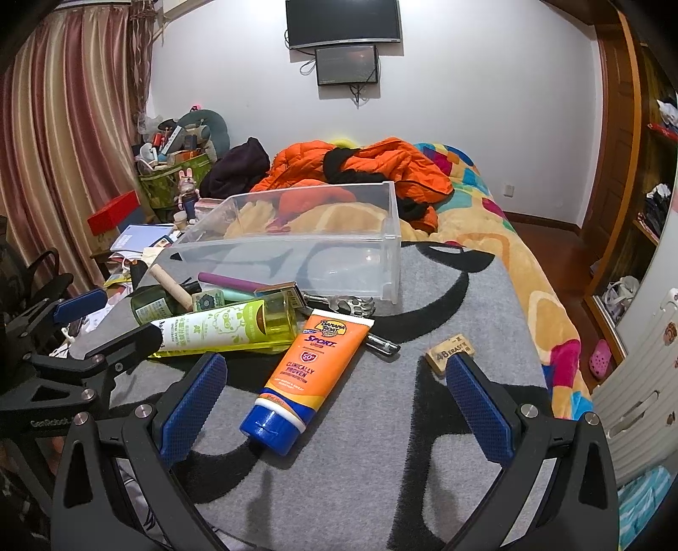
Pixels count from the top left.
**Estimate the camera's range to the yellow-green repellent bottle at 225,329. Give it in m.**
0.215 metres

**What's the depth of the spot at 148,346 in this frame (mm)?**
122 millimetres

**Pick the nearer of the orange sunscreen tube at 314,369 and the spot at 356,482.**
the spot at 356,482

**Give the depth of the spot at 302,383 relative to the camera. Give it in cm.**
16.9 centimetres

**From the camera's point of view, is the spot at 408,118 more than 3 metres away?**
no

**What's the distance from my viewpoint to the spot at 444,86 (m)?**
1.273 metres

